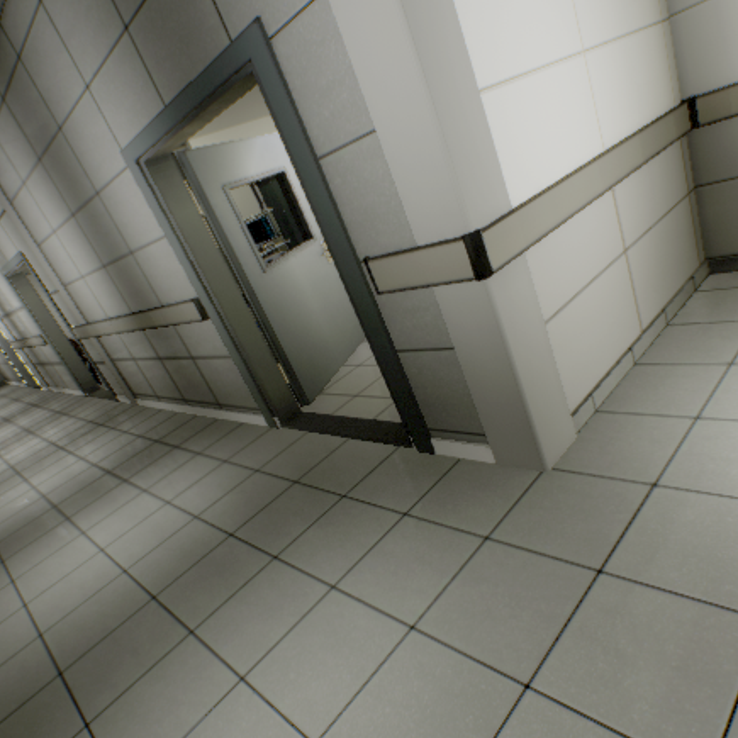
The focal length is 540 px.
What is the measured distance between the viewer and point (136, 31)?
3.01 m

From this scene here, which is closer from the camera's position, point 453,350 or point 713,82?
point 453,350

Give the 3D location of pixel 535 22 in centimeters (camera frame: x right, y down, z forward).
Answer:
(72, -148, 241)

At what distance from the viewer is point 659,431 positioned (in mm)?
2413

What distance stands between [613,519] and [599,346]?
1.08 m

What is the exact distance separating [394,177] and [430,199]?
19 cm

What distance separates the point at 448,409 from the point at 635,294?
1314 mm

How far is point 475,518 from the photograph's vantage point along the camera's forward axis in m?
2.38

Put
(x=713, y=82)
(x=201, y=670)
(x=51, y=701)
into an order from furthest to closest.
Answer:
(x=713, y=82) > (x=51, y=701) > (x=201, y=670)

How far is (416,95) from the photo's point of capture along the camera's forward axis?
1.99 m

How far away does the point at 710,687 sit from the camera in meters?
1.36

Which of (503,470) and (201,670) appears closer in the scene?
(201,670)

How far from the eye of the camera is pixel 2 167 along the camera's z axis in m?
5.78

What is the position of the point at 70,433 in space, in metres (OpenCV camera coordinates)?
(-3.82, 0.85, 7.11)

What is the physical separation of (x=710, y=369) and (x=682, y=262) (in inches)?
43.2

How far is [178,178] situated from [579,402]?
2968 millimetres

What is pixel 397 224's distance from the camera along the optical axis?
239cm

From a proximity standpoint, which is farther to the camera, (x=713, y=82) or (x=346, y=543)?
(x=713, y=82)

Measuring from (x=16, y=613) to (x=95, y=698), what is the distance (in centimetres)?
137

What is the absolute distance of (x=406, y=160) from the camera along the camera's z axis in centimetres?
216

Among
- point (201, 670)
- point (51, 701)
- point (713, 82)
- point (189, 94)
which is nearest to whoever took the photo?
point (201, 670)

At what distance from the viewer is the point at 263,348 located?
13.8ft

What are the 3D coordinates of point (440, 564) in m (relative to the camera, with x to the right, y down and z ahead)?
(0.30, 0.82, 2.20)
